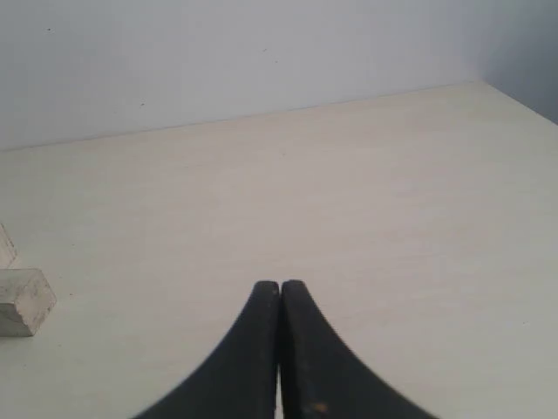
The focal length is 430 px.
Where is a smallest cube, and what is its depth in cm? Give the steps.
Pixel: (28, 300)
Endpoints: (27, 269), (27, 335)
Span in pixels = 335 - 269 = 66 px
Physical span ≈ 5.1 cm
Depth = focal length · physical span / span in pixels = 430 · 5.1 / 66 = 33.2 cm
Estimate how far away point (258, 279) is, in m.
0.362
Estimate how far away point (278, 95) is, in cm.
63.1
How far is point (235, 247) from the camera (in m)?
0.397
